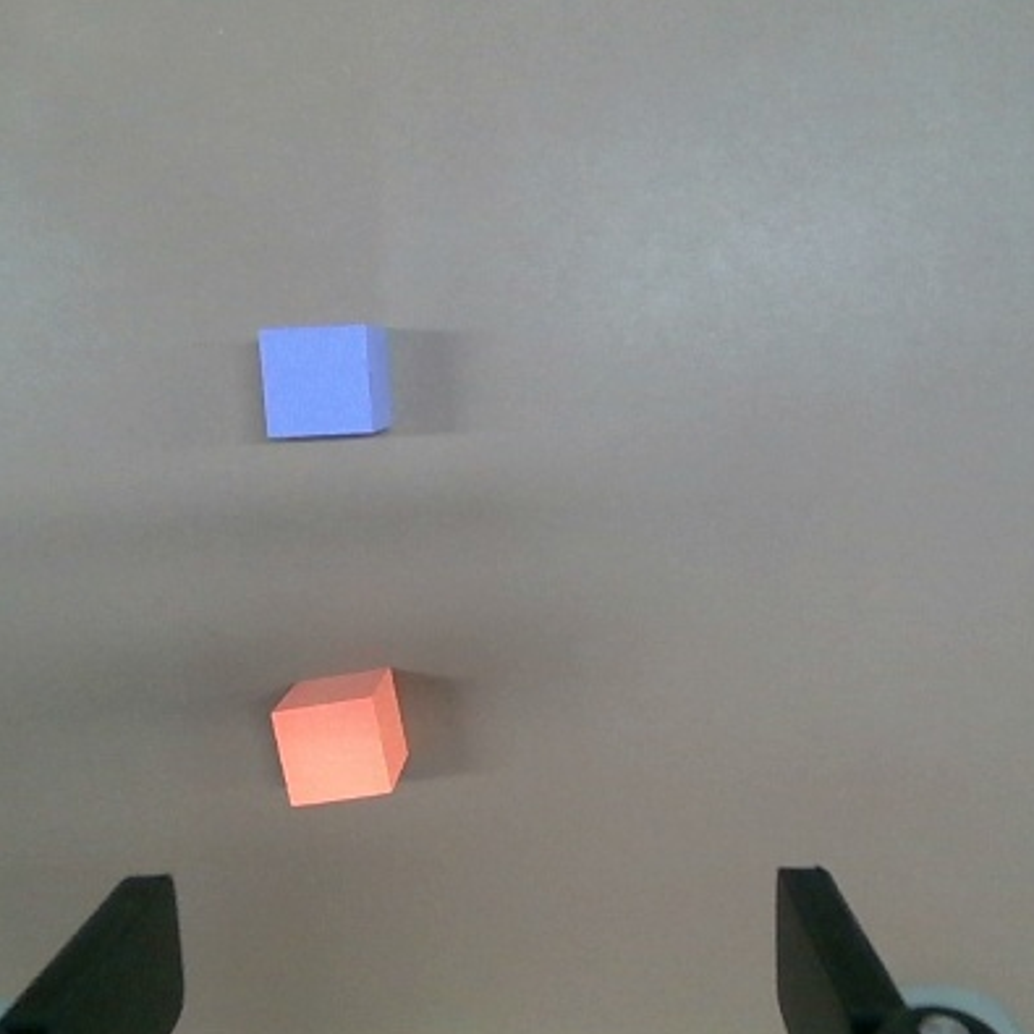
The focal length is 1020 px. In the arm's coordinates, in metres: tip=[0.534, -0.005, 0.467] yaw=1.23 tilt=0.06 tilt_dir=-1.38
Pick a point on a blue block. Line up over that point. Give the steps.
Blue block: pixel (325, 370)
Where the gripper would land: (561, 504)
Gap right in the image ~ -0.127 m
Gap up in the image ~ 0.084 m
Image right, in the arm's axes = (cos(yaw), sin(yaw)) = (cos(1.23), sin(1.23)) = (0.334, 0.942)
Image up, in the arm's axes = (-sin(yaw), cos(yaw)) = (-0.942, 0.334)
Move = gap right * image right + gap up * image up = -0.127 * (0.334, 0.942) + 0.084 * (-0.942, 0.334) = (-0.122, -0.092) m
Goal = tip + move = (0.534, -0.005) + (-0.122, -0.092) = (0.412, -0.097) m
Length of the move = sqrt((-0.122)**2 + (-0.092)**2) = 0.153 m
Lined up before the move (within 0.02 m)? 0.153 >= 0.02, so no
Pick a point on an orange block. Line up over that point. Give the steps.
Orange block: pixel (338, 726)
Where the gripper would land: (561, 504)
Gap right in the image ~ -0.130 m
Gap up in the image ~ -0.122 m
Image right, in the arm's axes = (cos(yaw), sin(yaw)) = (cos(1.23), sin(1.23)) = (0.334, 0.942)
Image up, in the arm's axes = (-sin(yaw), cos(yaw)) = (-0.942, 0.334)
Move = gap right * image right + gap up * image up = -0.130 * (0.334, 0.942) + (-0.122) * (-0.942, 0.334) = (0.072, -0.163) m
Goal = tip + move = (0.534, -0.005) + (0.072, -0.163) = (0.606, -0.168) m
Length of the move = sqrt(0.072**2 + (-0.163)**2) = 0.178 m
Lined up before the move (within 0.02 m)? 0.178 >= 0.02, so no
